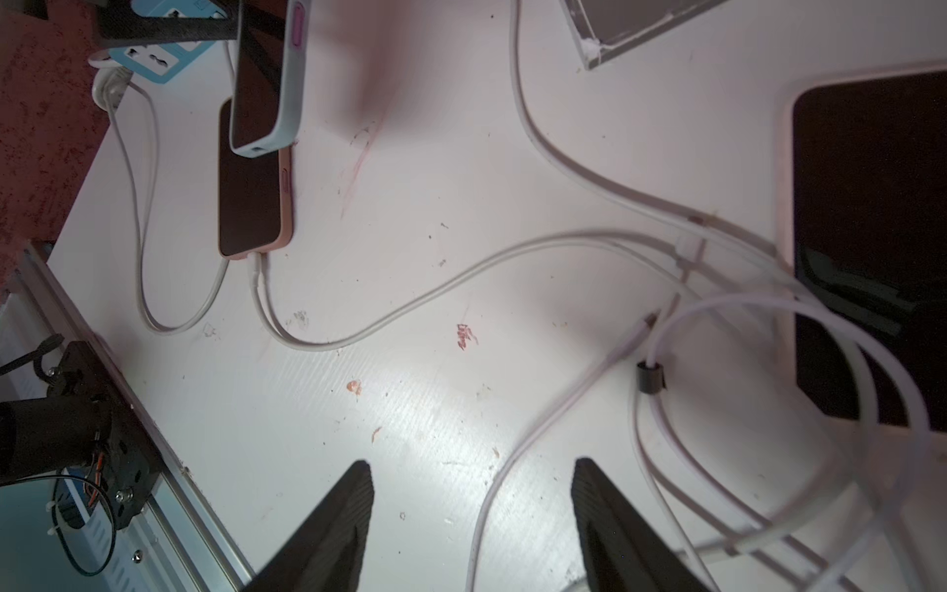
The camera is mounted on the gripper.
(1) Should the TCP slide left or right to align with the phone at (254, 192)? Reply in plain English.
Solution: To center on the phone at (254, 192), the arm must translate left.
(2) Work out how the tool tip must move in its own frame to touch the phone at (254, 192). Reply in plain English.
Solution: Measured from the fingertips in the gripper's frame, the phone at (254, 192) lies 18.8 cm to the left, 3.0 cm up and 23.1 cm forward.
